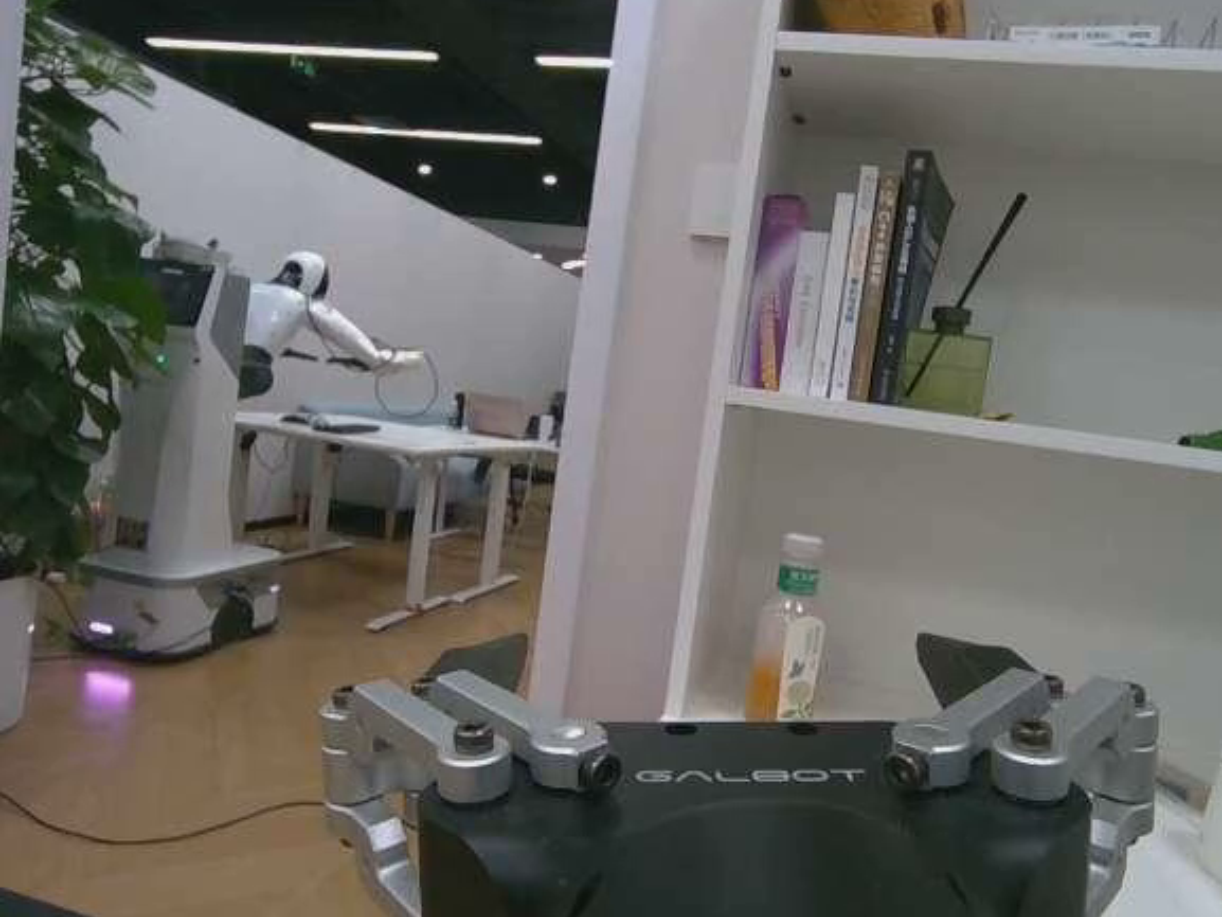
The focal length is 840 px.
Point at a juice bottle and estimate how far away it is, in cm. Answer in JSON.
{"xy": [788, 646], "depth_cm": 82.4}
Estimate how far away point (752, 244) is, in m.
0.843
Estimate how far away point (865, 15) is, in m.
0.799
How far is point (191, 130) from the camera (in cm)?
385.5
